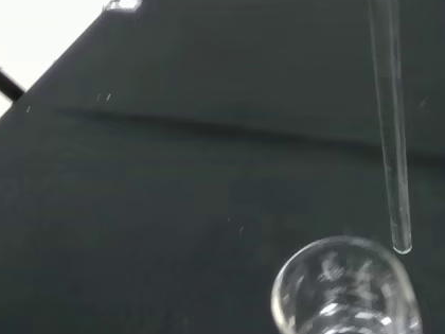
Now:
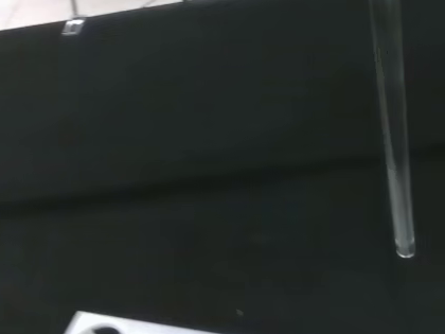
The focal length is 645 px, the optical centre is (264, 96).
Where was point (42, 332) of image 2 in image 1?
[426, 306]
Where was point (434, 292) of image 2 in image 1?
out of view
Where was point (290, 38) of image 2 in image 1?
out of view
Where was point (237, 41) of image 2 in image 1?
out of view
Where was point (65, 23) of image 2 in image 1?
out of view
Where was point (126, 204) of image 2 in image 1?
out of view
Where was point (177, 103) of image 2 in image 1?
out of view
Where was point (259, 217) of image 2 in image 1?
out of view
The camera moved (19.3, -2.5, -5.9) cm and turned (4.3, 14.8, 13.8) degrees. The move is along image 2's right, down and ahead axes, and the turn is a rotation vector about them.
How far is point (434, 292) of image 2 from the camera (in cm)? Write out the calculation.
In image 1: out of view, so can't triangulate
Depth by eye: about 45.8 cm
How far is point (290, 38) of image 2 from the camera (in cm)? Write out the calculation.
In image 1: out of view, so can't triangulate
Depth by eye: about 73.9 cm
